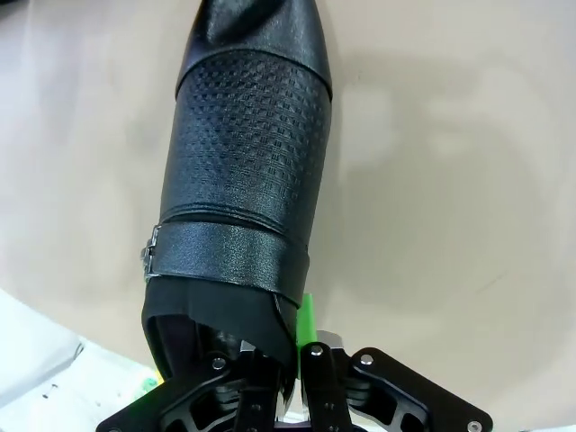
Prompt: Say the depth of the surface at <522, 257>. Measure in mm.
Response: From where the picture was taken, the surface at <522, 257> is about 183 millimetres away.

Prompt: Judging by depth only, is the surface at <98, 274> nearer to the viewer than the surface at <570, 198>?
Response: Nope

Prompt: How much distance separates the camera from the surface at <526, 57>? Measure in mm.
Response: By my estimate, the surface at <526, 57> is 139 millimetres from the camera.

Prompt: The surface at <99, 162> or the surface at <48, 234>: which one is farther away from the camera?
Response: Of the surface at <99, 162> and the surface at <48, 234>, the one sitting further away is the surface at <48, 234>.

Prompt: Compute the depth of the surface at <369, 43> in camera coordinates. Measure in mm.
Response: In camera coordinates, the surface at <369, 43> has a depth of 164 millimetres.

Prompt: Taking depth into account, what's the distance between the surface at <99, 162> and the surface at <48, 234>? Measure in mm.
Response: The estimated distance from the surface at <48, 234> to the surface at <99, 162> is 135 millimetres.

